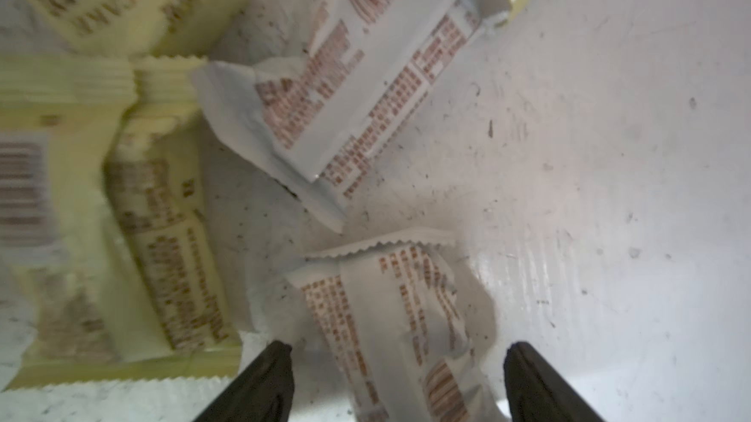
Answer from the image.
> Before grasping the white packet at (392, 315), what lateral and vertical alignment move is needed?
0.3 cm to the left, 2.1 cm up
